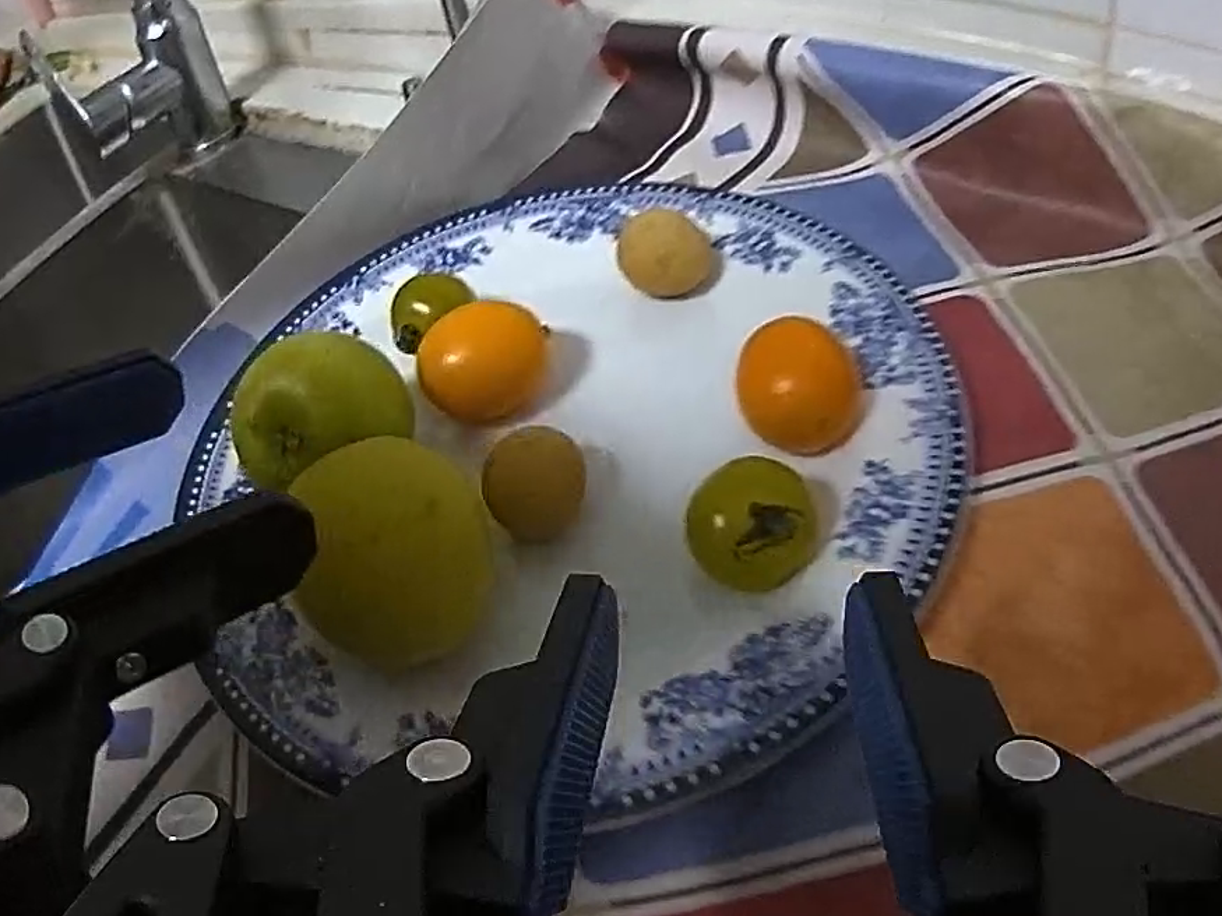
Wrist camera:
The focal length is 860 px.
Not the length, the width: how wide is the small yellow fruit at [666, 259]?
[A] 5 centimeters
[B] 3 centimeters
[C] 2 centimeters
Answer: [B]
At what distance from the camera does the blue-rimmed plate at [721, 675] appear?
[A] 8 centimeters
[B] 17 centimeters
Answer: [B]
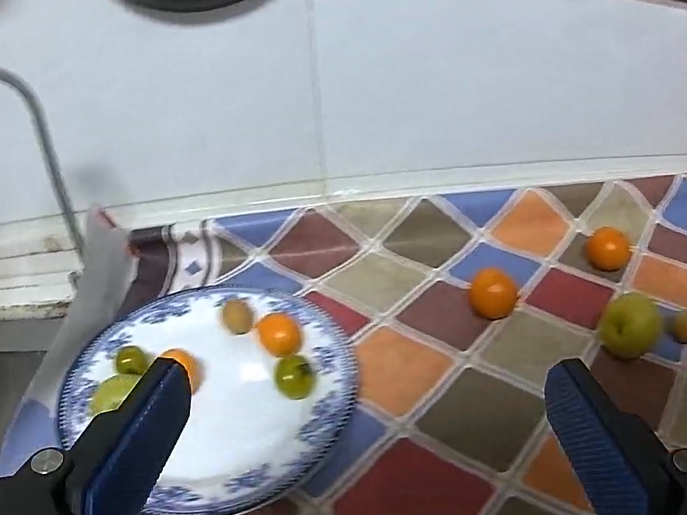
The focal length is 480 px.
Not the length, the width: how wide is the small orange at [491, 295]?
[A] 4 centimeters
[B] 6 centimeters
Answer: [A]
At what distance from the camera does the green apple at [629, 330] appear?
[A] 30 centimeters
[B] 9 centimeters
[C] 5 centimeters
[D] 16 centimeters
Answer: [A]
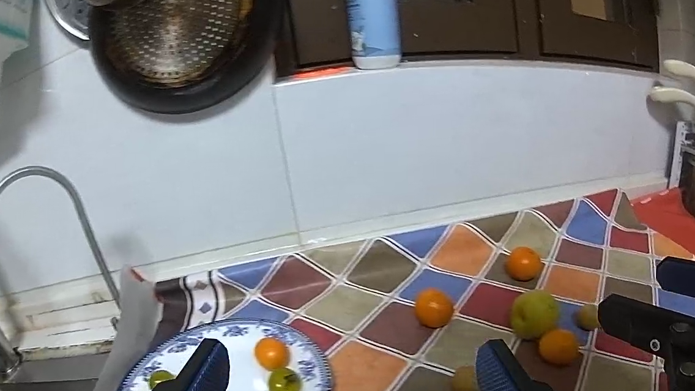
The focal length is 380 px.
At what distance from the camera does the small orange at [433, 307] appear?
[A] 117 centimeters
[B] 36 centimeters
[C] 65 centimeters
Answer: [B]
